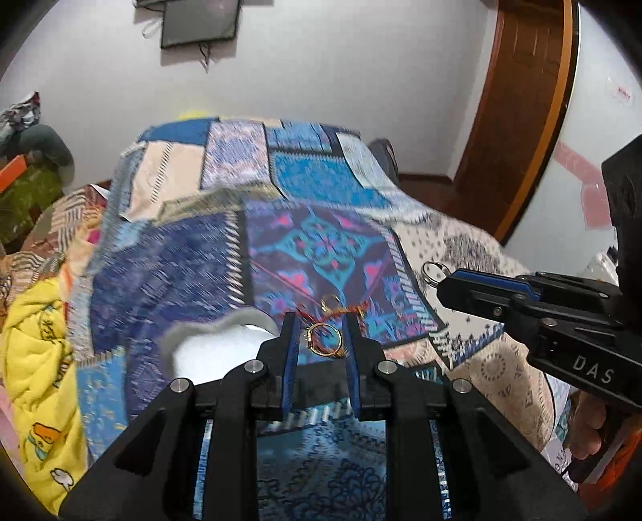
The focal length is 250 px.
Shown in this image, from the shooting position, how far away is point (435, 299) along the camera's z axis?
0.282 meters

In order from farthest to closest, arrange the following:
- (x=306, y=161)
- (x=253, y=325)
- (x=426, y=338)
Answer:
1. (x=306, y=161)
2. (x=426, y=338)
3. (x=253, y=325)

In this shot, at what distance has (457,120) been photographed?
1.621m

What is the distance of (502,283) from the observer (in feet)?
0.318

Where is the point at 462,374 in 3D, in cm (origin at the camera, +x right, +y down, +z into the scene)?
(14.0, 11.6, 19.8)

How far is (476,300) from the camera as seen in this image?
0.102 meters

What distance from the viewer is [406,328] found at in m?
0.251

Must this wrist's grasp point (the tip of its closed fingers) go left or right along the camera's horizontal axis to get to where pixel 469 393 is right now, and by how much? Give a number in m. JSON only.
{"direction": "right", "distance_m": 0.044}

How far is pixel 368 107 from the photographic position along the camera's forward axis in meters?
1.374

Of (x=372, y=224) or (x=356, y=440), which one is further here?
(x=372, y=224)

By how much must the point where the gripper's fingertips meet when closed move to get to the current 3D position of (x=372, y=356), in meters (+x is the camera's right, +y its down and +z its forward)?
(0.018, 0.001, -0.048)

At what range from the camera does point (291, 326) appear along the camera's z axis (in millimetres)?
105

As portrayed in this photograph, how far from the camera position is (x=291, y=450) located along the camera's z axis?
137 millimetres

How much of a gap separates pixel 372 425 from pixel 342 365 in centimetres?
6.2

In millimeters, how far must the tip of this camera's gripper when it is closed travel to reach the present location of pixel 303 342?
99

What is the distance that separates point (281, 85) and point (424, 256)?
4.287ft

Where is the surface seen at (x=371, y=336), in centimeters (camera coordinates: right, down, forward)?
(5.0, 7.8, 23.5)

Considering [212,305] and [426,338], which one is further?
[426,338]

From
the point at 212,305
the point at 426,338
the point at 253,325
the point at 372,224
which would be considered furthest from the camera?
the point at 372,224

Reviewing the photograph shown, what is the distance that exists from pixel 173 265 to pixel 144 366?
0.118m

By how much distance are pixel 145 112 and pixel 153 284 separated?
1.344 m

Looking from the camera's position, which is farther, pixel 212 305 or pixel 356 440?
pixel 212 305

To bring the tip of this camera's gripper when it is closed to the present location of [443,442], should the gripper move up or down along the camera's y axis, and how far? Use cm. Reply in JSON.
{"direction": "down", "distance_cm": 1.9}

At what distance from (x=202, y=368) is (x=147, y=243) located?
0.610 ft

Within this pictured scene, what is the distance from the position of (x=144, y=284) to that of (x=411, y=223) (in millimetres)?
408

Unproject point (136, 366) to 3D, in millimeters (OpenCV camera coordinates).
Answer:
(-165, 97, 158)

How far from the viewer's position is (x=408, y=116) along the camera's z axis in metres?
1.497
